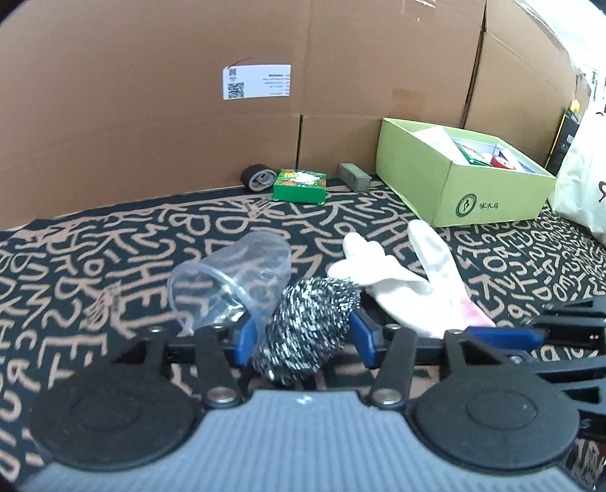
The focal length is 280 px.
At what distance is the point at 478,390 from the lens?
5.5cm

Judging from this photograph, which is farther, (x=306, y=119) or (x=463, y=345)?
(x=306, y=119)

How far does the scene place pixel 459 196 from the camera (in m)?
0.285

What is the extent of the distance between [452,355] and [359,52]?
362mm

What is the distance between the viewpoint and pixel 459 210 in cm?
29.9

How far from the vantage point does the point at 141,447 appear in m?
0.037

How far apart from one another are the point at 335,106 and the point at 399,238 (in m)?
0.193

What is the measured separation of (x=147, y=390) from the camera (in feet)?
0.178

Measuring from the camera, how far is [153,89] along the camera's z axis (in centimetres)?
23.9

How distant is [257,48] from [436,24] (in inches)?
11.23

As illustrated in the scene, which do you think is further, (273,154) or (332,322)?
(273,154)

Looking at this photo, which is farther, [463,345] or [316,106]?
[316,106]

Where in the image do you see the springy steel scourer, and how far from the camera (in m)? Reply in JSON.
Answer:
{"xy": [308, 325], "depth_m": 0.135}

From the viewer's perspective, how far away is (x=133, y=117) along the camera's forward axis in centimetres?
24.8

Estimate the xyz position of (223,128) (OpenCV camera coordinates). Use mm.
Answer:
(-94, -138, 302)

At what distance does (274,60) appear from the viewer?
27.2 cm

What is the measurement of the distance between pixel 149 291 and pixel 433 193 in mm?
300

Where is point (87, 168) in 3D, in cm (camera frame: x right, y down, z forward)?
(-25.7, -9.1, 25.3)
